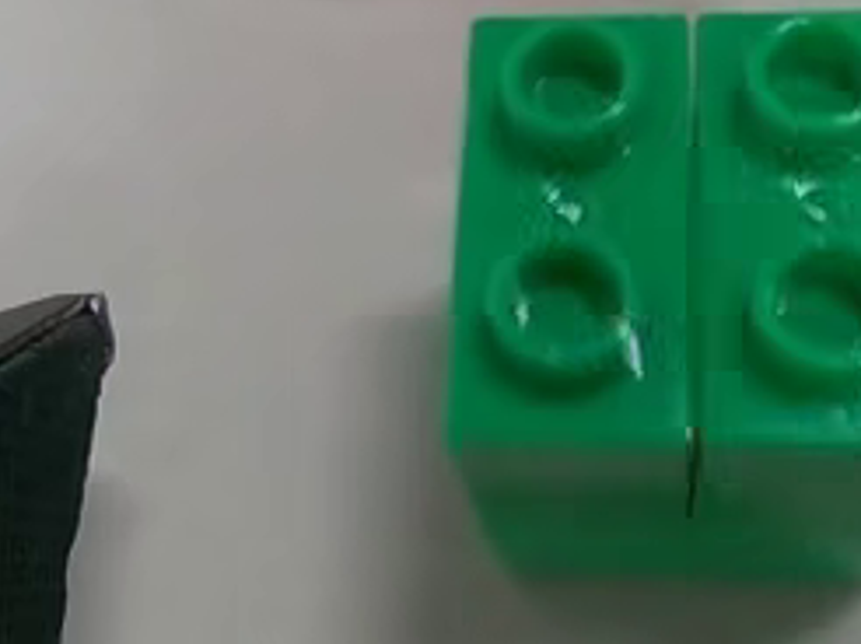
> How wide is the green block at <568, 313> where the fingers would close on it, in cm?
1.5 cm.
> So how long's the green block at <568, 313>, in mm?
41 mm.
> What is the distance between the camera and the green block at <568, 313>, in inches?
3.6 in.
